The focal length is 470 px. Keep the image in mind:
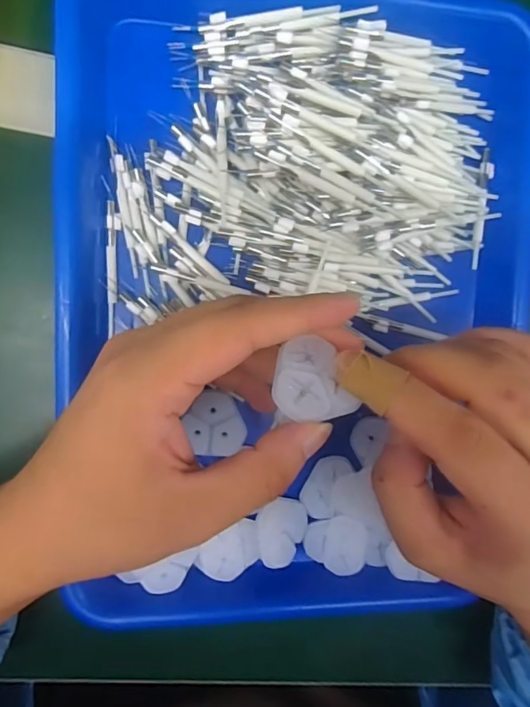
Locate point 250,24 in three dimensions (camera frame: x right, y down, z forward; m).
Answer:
(-0.007, -0.166, 0.235)

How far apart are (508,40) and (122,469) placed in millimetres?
288

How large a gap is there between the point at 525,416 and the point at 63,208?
0.21 meters

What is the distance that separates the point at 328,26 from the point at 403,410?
19.9 cm

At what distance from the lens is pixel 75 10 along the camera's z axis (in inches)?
8.31

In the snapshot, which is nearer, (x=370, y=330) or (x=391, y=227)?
(x=391, y=227)

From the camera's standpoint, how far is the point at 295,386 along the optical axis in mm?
185

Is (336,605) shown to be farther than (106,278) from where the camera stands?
Yes

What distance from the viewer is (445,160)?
9.76 inches

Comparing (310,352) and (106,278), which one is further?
(106,278)

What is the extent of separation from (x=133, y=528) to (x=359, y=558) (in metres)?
0.16

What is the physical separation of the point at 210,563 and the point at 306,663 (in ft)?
0.37

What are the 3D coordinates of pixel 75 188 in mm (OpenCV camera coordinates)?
(-91, -79, 224)

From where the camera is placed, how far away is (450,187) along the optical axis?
245 mm

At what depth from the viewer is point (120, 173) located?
9.41 inches

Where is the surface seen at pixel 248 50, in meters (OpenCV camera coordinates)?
(-0.009, -0.156, 0.238)

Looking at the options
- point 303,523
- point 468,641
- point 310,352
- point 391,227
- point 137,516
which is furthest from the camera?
point 468,641

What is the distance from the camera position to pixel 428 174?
0.24 metres

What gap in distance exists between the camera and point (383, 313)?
0.880ft

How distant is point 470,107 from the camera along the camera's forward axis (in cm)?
25.7

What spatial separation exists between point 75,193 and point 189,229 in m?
0.06

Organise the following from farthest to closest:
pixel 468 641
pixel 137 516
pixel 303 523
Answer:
pixel 468 641, pixel 303 523, pixel 137 516

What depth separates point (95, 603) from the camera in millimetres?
244
